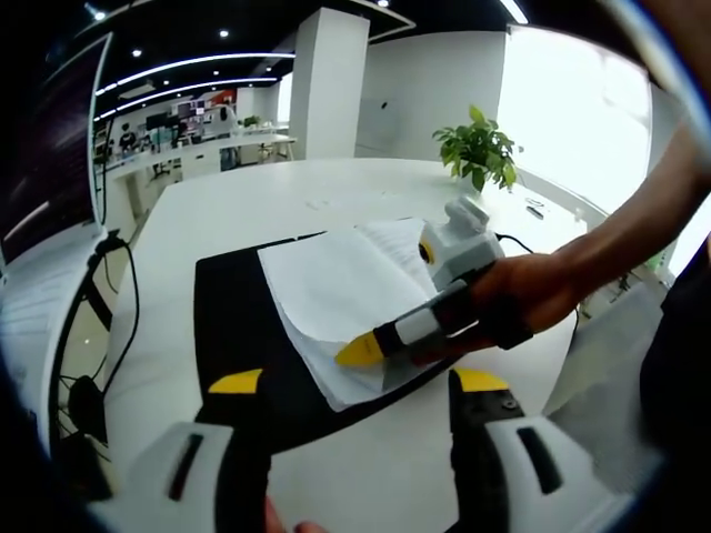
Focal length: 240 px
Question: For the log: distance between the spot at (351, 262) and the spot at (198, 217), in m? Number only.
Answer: 0.412

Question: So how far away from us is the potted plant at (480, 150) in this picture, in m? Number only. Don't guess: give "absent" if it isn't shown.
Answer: 0.762

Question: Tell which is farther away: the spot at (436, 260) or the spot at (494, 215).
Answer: spot at (494, 215)

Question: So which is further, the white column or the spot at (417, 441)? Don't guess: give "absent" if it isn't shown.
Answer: white column

